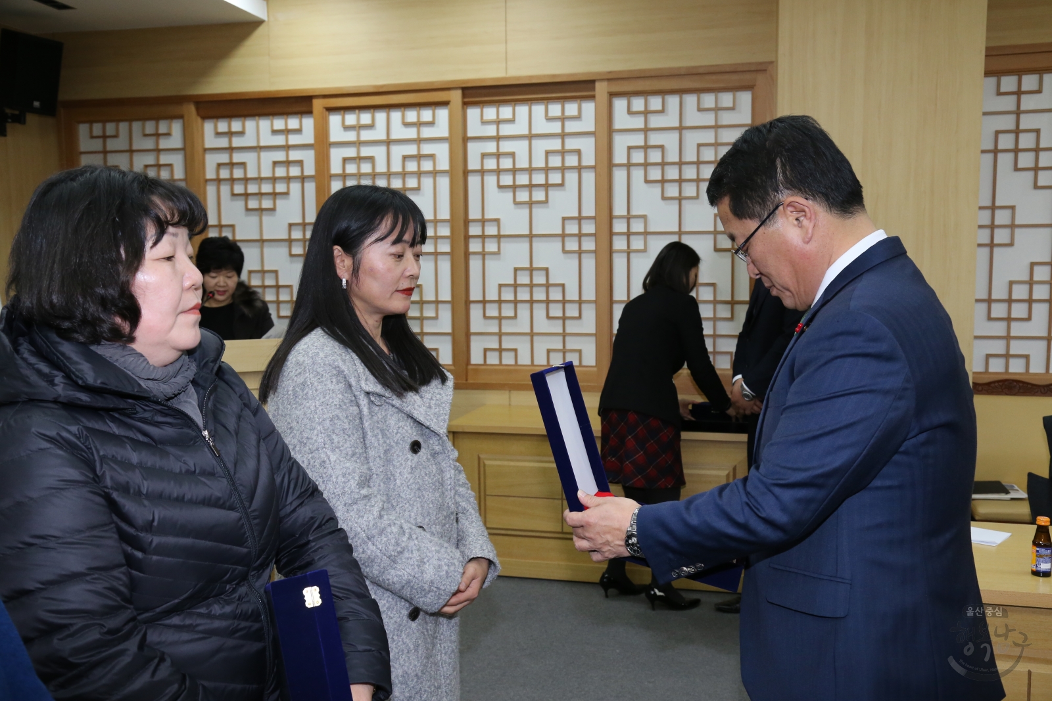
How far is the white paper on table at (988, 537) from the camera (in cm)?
219.5
